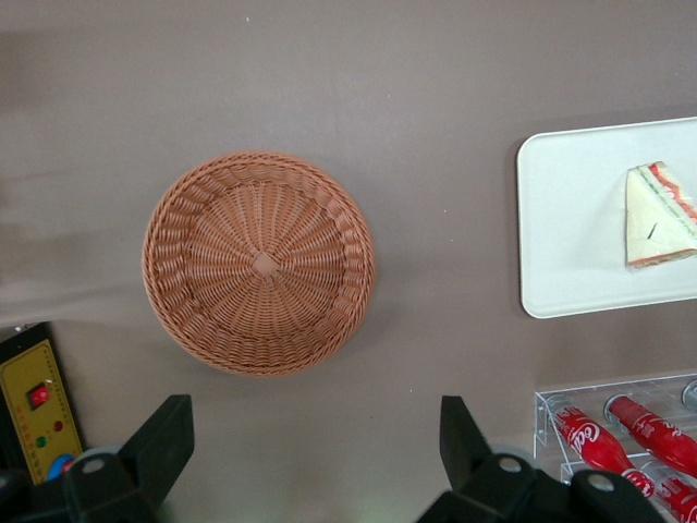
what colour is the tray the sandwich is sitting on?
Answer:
white
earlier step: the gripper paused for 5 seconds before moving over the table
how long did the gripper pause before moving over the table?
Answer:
it paused for 5 seconds.
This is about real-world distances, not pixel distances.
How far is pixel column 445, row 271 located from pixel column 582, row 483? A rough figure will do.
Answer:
Close to 523 millimeters.
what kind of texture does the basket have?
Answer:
woven wicker
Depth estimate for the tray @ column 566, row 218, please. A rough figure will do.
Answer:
Depth: 605 millimeters.
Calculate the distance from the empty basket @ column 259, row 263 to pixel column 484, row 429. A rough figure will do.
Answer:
They're about 434 millimeters apart.
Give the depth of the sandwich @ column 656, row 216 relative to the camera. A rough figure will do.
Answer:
It's 558 millimeters away.
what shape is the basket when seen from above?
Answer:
round
